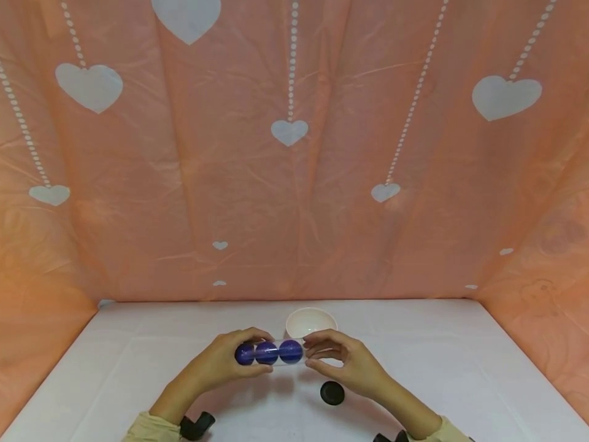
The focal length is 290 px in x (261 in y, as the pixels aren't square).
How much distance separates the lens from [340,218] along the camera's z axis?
1.962ft

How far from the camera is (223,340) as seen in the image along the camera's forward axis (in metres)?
0.485

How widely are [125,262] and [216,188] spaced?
0.300m

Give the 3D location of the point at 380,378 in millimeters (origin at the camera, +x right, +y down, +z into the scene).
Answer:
(133, 272, 459)

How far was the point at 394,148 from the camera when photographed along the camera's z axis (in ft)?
1.736

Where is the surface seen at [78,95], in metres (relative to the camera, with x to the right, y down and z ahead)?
(-0.309, -0.200, 0.401)

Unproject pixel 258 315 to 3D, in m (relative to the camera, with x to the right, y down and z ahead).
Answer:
(-0.094, 0.270, 0.747)

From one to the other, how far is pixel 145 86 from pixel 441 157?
50.3 cm

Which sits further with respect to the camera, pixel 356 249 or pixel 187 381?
pixel 356 249

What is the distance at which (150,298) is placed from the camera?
72.3cm

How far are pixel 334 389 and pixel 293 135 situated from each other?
522 millimetres

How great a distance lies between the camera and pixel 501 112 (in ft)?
1.540

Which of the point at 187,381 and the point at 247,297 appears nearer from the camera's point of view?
the point at 187,381

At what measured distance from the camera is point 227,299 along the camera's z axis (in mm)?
761

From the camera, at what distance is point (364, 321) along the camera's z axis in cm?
71.8

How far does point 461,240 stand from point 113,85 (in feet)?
2.372

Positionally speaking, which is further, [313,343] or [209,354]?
[313,343]

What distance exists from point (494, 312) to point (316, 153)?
0.672m

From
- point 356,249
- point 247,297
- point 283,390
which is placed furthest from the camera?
point 247,297

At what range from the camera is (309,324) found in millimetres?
644

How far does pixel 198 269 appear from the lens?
65.1 centimetres

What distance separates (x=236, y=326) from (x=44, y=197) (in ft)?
1.633

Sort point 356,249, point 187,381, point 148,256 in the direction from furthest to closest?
point 356,249
point 148,256
point 187,381
